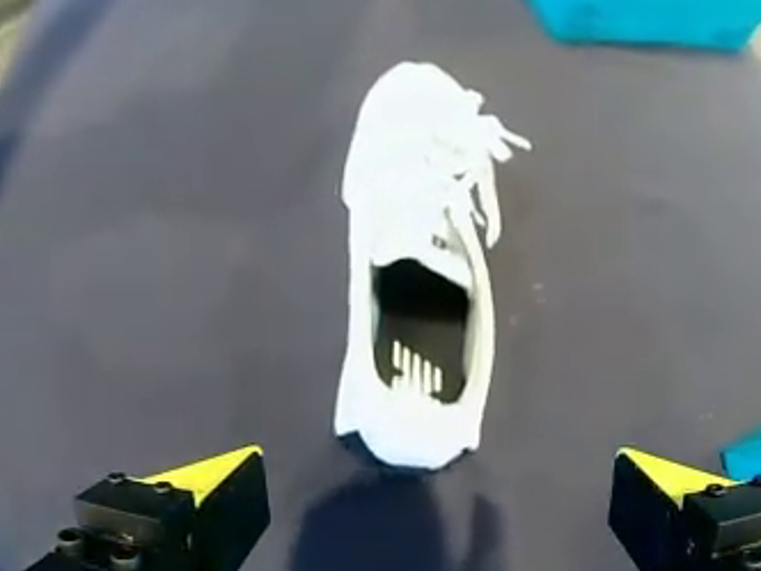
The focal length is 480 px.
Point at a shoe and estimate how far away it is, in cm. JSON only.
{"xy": [418, 189], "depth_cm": 25.3}
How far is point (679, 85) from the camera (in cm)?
45.4
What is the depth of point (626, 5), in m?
0.407
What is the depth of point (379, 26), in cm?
42.8
